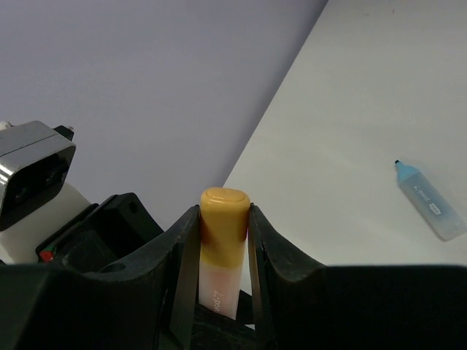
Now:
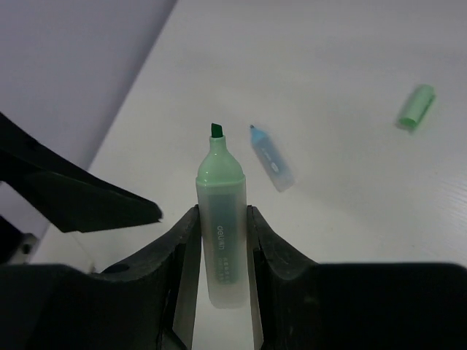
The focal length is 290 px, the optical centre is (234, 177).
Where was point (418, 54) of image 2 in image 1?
out of view
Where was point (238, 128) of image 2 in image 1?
[379, 164]
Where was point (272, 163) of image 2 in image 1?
[430, 204]
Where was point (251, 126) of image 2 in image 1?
[396, 161]
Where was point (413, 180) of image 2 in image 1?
out of view
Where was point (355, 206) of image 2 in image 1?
out of view
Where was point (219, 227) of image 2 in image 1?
moved
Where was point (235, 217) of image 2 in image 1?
moved
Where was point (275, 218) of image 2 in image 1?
hidden
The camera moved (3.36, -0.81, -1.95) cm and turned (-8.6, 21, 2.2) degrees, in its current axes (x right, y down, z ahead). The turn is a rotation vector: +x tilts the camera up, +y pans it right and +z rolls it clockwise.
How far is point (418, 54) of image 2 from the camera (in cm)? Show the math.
In image 1: out of view, so can't triangulate
Depth by eye ≈ 31.1 cm
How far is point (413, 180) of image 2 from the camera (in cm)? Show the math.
In image 1: out of view, so can't triangulate
Depth by eye ≈ 28.2 cm
